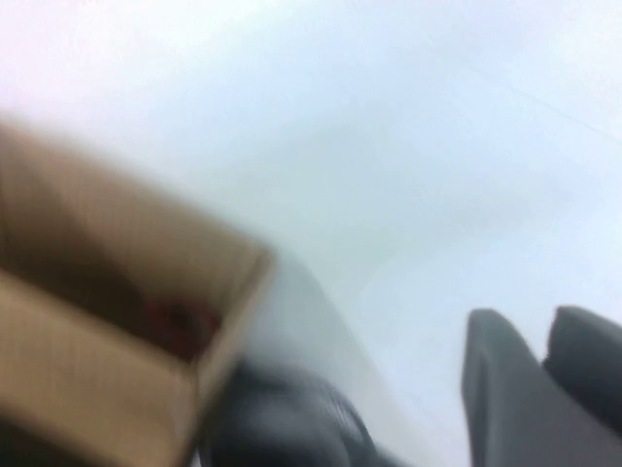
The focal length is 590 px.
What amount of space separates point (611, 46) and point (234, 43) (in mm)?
184

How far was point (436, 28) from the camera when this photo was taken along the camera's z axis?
11.39 inches

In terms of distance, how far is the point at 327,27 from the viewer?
0.300 meters

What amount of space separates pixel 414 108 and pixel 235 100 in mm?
96

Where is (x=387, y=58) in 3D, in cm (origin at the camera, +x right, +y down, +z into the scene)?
(3.9, -9.4, 29.8)

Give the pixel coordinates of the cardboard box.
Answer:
(106,389)

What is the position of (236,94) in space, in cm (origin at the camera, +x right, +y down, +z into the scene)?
(-3.9, -8.2, 31.9)

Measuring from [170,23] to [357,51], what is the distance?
10.1 cm

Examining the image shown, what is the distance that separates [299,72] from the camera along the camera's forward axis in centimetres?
30.9

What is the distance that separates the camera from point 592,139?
29.0 centimetres

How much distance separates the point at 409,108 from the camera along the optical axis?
0.303 meters

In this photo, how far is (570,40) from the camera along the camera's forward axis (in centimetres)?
28.0

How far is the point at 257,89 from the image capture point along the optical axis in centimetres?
31.6

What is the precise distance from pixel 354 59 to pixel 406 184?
0.230 ft

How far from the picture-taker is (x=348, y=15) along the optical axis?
0.296 m
